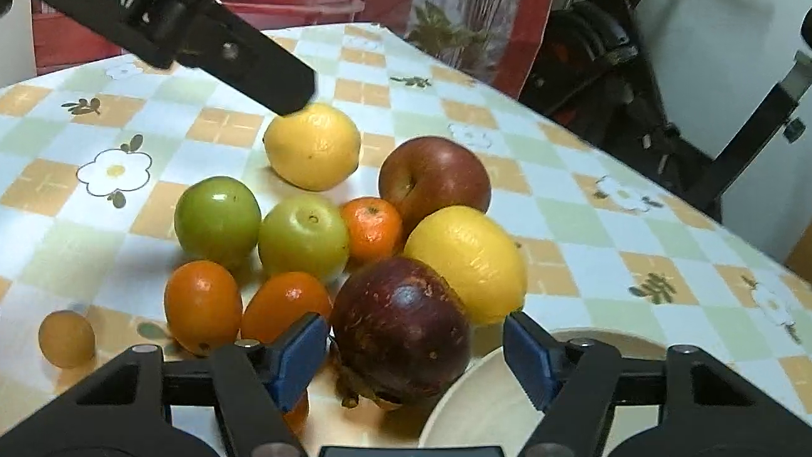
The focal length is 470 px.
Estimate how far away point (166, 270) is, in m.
0.21
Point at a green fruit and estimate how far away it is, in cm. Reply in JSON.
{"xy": [218, 215], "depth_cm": 20.7}
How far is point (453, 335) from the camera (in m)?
0.17
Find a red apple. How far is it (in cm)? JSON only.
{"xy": [430, 173], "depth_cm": 25.4}
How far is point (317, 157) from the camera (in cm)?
27.4
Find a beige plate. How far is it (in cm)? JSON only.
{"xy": [485, 411], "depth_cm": 18.1}
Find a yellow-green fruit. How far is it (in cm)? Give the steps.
Position in the image: (312, 148)
Edges: (271, 165), (358, 131)
Size in the image = √((358 - 271)² + (165 - 131)²) = 93 px
Actual size ≈ 5.7 cm
Depth = focal length · actual size / size in the image = 470 · 5.7 / 93 = 28.8 cm
